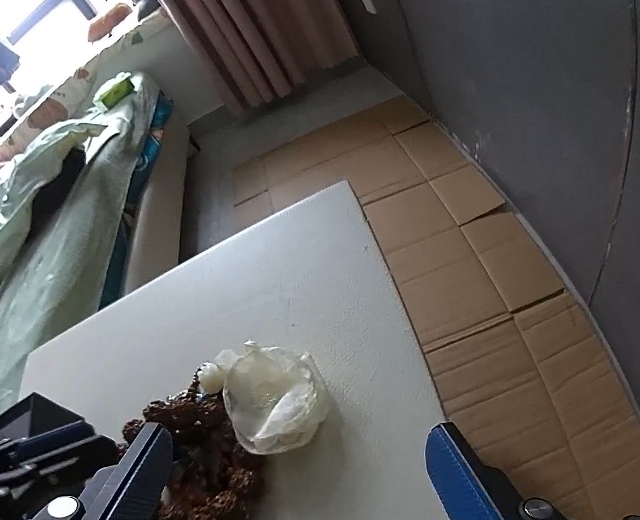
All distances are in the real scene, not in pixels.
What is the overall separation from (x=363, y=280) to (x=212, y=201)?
1131 millimetres

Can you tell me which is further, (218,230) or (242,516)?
(218,230)

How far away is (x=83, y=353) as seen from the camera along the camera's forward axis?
0.33 meters

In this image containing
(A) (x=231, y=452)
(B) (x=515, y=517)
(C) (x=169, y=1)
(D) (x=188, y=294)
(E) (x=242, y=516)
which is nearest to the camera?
(B) (x=515, y=517)

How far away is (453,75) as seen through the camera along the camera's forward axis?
79.4cm

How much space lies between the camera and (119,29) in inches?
61.39

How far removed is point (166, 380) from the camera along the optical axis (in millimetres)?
267

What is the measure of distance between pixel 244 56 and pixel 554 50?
1237mm

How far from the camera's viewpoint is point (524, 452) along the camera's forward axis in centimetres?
48.2

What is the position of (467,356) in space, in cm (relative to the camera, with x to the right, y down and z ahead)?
(25.6, 15.8, 62.2)

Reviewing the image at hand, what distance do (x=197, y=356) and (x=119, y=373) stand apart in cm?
9.1

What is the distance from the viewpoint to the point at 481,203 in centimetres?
83.4

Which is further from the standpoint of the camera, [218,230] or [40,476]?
[218,230]

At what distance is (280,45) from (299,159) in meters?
0.55

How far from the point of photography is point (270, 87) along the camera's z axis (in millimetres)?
1488

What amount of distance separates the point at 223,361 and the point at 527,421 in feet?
1.69

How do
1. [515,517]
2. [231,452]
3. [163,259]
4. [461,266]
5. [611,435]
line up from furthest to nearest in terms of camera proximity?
[163,259] > [461,266] > [611,435] > [231,452] > [515,517]

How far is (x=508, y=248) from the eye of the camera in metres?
0.73

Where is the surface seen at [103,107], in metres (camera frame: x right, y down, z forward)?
(-0.708, -0.550, 1.103)

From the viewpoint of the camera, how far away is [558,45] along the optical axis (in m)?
0.38

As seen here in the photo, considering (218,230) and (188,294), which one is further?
(218,230)

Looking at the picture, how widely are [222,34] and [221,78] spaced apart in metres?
0.19

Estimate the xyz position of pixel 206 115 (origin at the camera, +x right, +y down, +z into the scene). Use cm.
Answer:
(-49.5, -67.3, 163.9)
